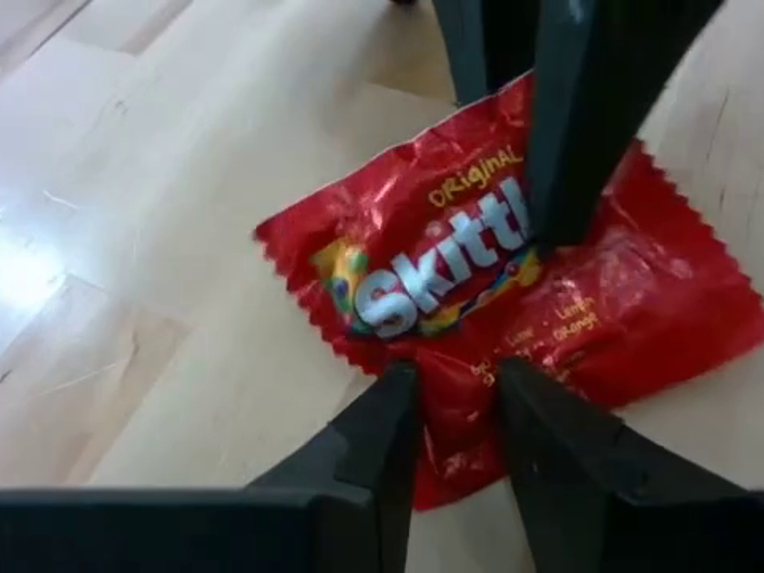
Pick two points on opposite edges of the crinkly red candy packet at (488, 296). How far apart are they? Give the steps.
Physical span: about 7.6 cm
Opposite edges: (365, 369), (674, 188)
Apparent span = sqrt((674 - 365)^2 + (369 - 188)^2) = 358 px
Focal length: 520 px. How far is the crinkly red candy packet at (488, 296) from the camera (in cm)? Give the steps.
Distance from the camera = focal length * physical span / apparent span = 520 * 7.6 / 358 = 11.0 cm
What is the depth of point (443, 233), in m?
0.103
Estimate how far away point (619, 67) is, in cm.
8.9
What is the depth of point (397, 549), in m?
0.074
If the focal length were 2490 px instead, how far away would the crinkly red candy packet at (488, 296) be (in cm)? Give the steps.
Distance from the camera = focal length * physical span / apparent span = 2490 * 7.6 / 358 = 52.9 cm
